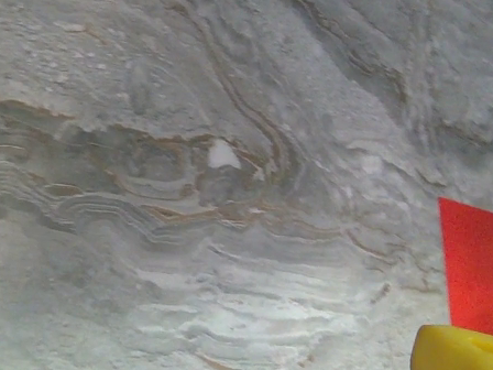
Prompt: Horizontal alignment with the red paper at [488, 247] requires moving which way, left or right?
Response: Right.

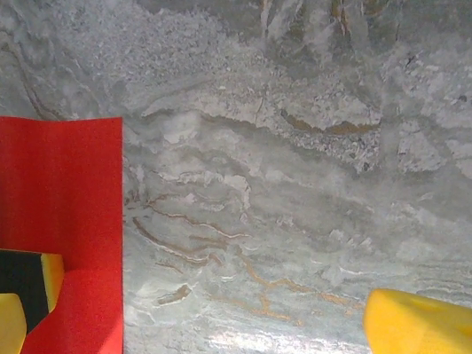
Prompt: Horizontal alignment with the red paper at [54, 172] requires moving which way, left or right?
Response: Left.

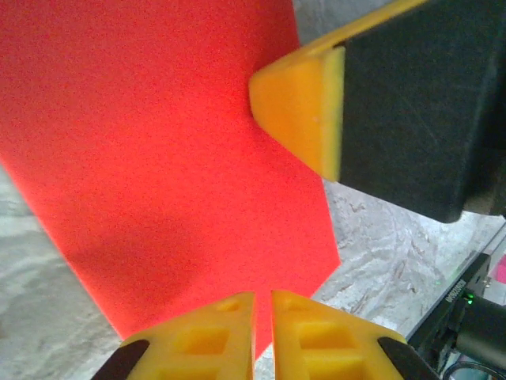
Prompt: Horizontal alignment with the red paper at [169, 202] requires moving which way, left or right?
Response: Left.

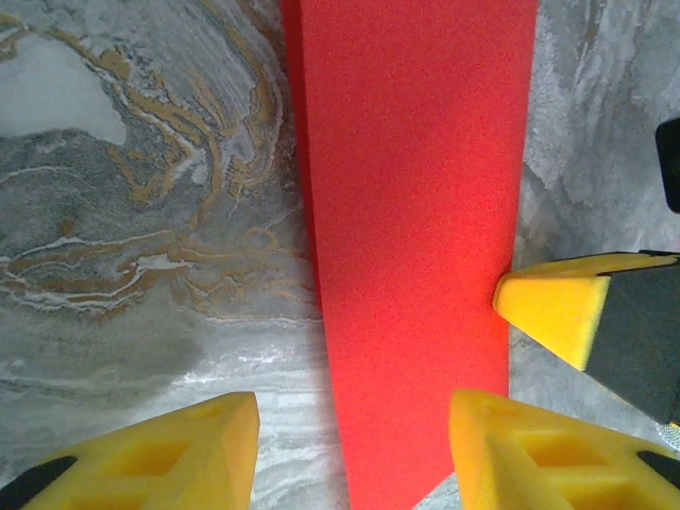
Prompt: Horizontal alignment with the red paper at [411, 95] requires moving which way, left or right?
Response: Right.

